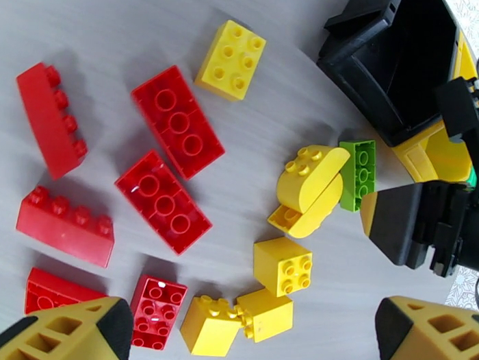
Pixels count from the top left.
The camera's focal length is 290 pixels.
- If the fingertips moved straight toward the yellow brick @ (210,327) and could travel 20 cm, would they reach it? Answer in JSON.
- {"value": true}
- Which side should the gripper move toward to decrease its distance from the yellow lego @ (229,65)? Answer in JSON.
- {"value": "left"}
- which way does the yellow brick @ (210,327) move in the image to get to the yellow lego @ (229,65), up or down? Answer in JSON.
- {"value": "up"}
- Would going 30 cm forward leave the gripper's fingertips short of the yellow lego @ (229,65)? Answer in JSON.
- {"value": false}
